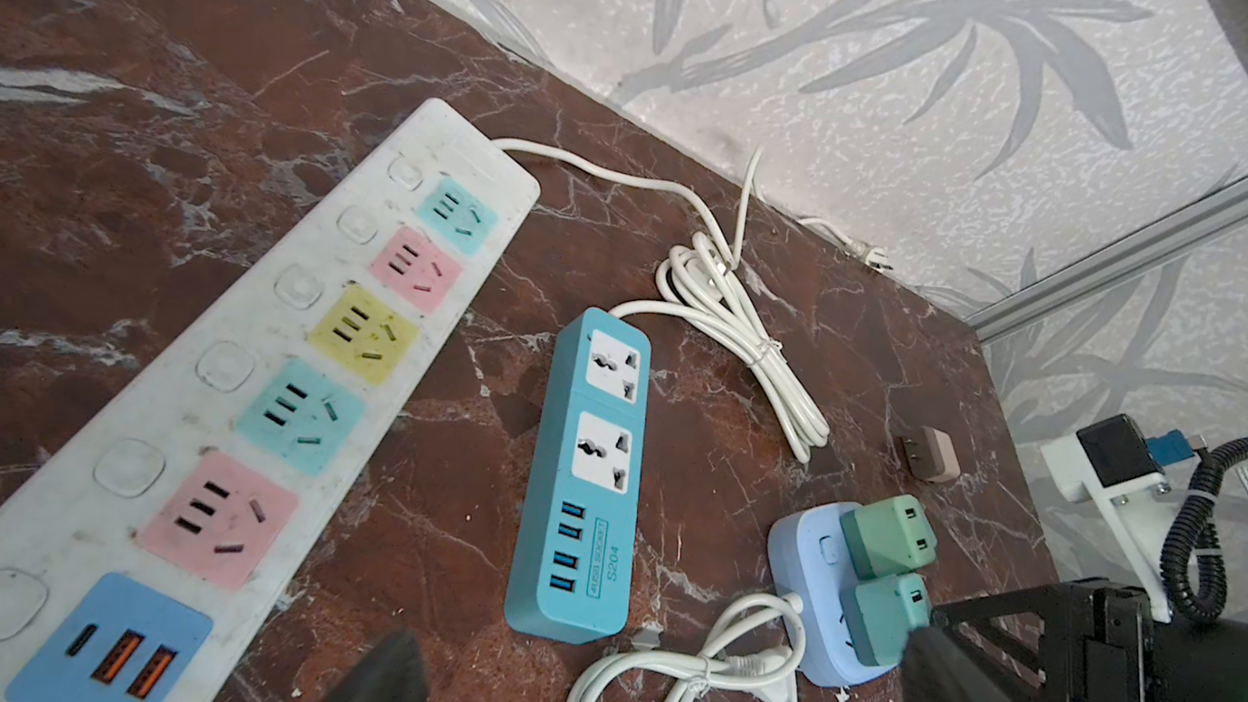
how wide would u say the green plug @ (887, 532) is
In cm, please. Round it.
I'd estimate 5 cm.
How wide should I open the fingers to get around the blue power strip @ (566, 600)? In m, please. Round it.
About 0.06 m.
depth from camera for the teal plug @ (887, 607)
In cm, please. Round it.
Looks like 36 cm.
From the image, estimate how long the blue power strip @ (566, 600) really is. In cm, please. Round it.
16 cm.
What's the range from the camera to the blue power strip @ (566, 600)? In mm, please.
Roughly 273 mm from the viewpoint.
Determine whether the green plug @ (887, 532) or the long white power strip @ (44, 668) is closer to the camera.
The closer one is the long white power strip.
